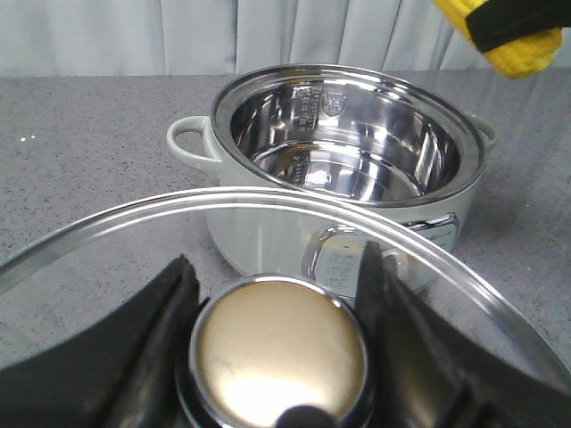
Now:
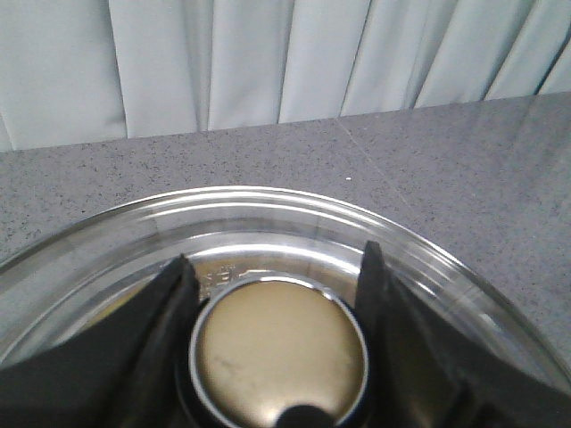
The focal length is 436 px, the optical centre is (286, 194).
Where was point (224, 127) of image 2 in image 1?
hidden
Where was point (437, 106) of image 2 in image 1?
[458, 70]
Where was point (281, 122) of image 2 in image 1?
hidden
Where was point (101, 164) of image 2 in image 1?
[221, 85]
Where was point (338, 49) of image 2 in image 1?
[382, 17]
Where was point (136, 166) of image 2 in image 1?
hidden
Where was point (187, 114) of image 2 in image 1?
[275, 59]
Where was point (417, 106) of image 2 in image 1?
[441, 68]
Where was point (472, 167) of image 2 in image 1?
[479, 104]
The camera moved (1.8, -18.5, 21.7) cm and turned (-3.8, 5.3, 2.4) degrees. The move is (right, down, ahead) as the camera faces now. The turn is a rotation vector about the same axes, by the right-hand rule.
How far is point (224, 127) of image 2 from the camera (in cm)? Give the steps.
In image 1: hidden, so can't triangulate
Depth by eye ~ 55.3 cm
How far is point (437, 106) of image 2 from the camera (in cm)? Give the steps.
In image 1: (458, 70)
Lens distortion: small
Corrected for the turn = (458, 70) rotated by (3.8, -5.3, -2.4) degrees = (410, 36)
Disparity in y = 36 - 106 = -70 px
Pixels from centre = 36 - 194 = -158 px
Depth = (focal length * move down - pixels from centre * move ahead) / disparity = (436 * (-18.5) - (-158) * 21.7) / (-70) = (-8066 - (-3428.6)) / (-70) = -4637.4 / (-70) = 66.2 cm
